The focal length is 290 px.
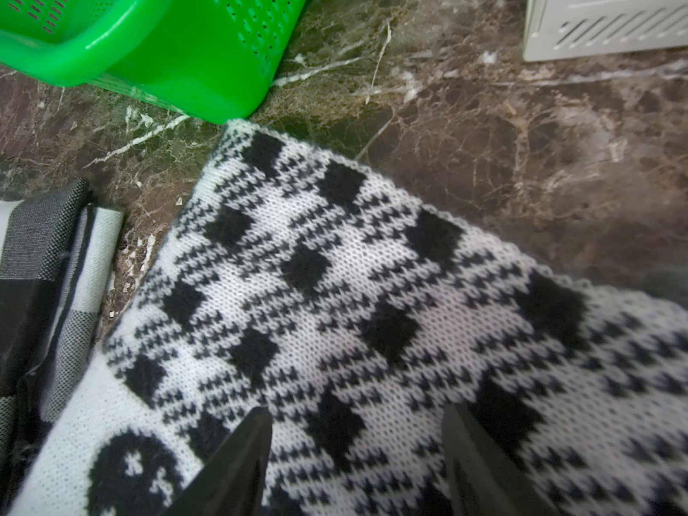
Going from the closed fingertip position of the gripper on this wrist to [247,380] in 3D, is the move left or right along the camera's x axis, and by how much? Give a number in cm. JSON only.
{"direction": "left", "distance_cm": 4.5}

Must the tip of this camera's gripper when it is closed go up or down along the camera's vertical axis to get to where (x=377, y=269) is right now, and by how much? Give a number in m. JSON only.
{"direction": "up", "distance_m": 0.046}

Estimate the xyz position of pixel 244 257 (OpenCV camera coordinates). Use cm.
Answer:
(-4.7, 0.0, 13.8)

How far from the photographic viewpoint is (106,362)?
154 mm

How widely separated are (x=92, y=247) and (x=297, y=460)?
0.240 meters

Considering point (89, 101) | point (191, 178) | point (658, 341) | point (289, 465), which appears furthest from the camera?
point (89, 101)

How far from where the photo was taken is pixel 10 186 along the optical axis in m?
0.335

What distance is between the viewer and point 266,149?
144mm

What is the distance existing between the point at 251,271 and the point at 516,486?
0.116 m

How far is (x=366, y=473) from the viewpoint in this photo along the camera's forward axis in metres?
0.105

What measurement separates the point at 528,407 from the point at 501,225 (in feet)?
0.257

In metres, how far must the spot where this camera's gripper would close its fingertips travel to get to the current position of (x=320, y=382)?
0.025

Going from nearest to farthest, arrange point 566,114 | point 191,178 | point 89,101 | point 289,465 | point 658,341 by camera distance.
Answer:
point 658,341, point 289,465, point 566,114, point 191,178, point 89,101

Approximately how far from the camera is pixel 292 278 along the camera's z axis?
12.9 cm

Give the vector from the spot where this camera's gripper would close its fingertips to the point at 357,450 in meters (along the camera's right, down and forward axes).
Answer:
(0.002, 0.016, 0.012)

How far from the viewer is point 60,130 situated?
316mm

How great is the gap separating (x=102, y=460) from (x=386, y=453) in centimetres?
14.1

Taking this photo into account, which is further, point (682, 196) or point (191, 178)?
point (191, 178)

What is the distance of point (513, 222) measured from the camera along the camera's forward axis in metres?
0.138

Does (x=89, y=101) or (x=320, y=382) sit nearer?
(x=320, y=382)

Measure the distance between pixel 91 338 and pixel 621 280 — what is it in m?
0.349

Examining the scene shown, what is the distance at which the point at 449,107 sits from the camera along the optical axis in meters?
0.160

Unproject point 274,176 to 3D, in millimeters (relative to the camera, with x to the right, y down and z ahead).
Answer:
(-33, -37, 141)

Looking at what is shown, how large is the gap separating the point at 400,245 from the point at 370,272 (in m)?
0.016

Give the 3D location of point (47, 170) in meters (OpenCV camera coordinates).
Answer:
(-0.309, -0.085, 0.312)

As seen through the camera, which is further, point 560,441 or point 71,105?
point 71,105

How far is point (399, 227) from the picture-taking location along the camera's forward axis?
0.388ft
